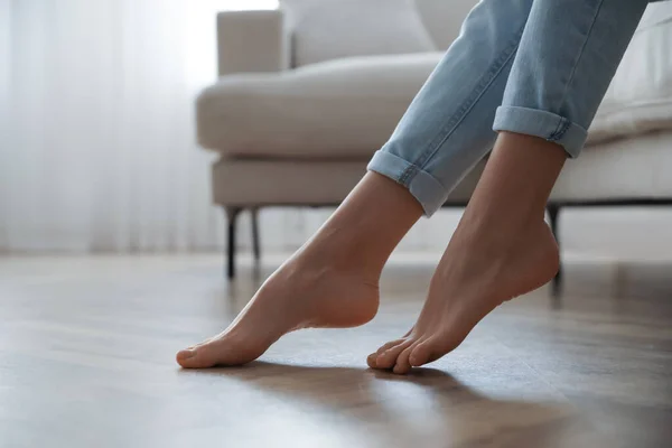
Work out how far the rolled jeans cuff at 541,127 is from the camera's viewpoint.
52.8 inches
